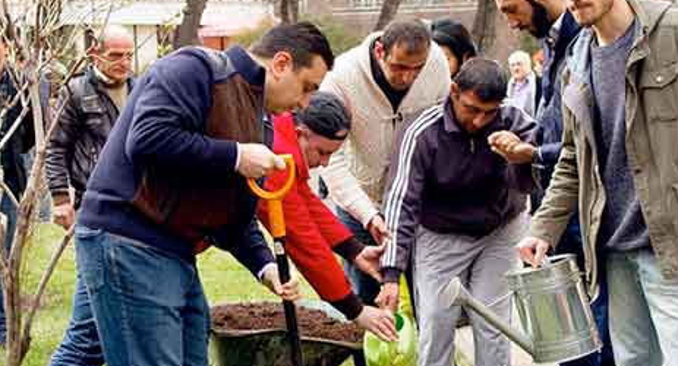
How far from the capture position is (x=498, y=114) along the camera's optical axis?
5.38 metres

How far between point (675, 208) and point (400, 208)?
62.1 inches

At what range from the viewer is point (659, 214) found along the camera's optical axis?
13.1 ft

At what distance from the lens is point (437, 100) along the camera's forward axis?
5790 millimetres

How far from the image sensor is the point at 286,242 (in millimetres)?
4790

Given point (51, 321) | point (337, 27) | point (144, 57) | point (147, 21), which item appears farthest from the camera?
point (337, 27)

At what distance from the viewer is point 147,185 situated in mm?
3997

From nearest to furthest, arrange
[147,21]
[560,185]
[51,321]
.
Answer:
[560,185], [51,321], [147,21]

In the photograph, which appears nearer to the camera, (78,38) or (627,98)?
(627,98)

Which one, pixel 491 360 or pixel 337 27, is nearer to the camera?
pixel 491 360

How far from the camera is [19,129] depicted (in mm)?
7440

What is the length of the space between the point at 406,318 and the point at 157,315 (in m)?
1.34

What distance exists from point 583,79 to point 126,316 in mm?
1613

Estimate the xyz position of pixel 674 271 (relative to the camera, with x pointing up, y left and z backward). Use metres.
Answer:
(-0.26, -1.00, -3.97)

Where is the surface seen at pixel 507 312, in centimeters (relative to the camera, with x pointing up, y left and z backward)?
(-55, -71, -560)

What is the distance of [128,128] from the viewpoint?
402 centimetres

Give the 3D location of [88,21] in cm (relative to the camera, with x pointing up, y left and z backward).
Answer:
(67, 103, -553)

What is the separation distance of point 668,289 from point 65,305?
5918 mm

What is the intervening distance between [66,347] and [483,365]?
5.71 feet

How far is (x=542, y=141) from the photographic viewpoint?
209 inches

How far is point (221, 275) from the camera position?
1044cm

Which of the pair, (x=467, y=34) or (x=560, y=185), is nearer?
(x=560, y=185)

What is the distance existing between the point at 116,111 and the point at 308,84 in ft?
7.73
